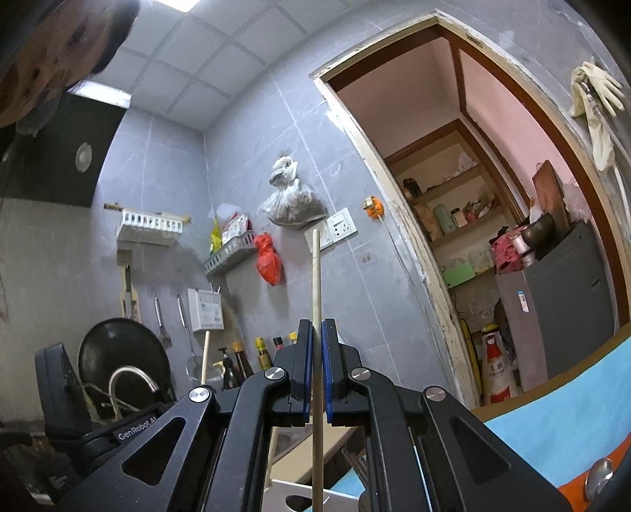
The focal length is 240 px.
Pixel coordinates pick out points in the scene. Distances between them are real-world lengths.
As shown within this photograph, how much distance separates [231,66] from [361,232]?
117.7 cm

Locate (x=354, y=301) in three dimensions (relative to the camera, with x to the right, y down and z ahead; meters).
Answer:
(0.124, 0.115, 0.718)

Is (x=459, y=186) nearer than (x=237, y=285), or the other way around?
(x=237, y=285)

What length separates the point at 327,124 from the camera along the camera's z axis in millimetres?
807

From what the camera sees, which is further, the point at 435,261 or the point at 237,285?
the point at 237,285

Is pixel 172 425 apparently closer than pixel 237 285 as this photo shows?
Yes

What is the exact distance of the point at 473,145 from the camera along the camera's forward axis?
4.928 ft

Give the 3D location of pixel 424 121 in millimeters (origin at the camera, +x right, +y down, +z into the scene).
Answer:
(992, -1257, 1724)

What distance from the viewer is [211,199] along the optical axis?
1156 millimetres

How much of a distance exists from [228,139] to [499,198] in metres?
1.99

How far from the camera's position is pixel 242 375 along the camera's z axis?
674 mm

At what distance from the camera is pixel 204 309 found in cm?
80.2

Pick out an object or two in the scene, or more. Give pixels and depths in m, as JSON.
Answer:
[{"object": "wall rack", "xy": [151, 227], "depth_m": 0.693}, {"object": "black pan", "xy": [122, 354], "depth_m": 0.493}]

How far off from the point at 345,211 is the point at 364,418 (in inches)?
28.23

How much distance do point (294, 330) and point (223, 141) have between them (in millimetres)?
1062

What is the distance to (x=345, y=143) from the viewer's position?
765mm

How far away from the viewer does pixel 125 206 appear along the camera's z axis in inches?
28.60

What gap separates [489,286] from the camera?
1.47 metres
